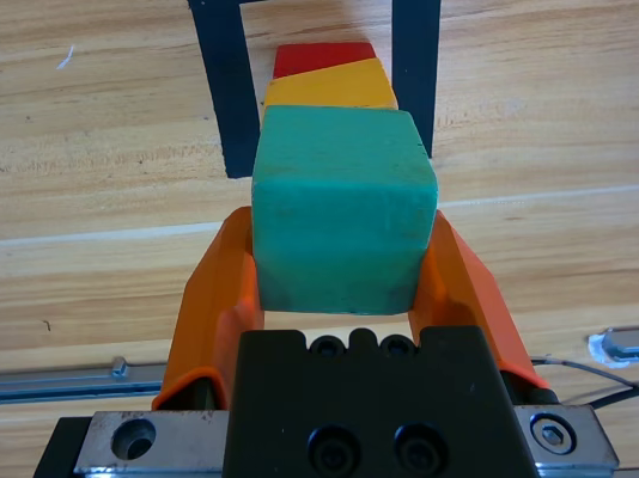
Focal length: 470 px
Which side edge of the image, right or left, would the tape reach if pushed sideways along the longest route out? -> right
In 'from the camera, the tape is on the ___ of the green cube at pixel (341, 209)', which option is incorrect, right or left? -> right
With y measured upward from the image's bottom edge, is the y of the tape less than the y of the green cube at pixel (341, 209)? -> no
